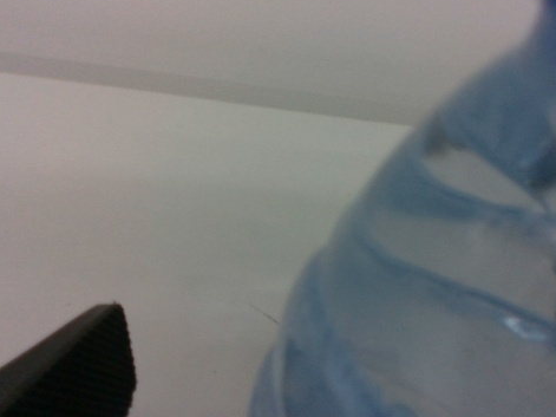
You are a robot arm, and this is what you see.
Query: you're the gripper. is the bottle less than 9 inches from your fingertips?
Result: Yes
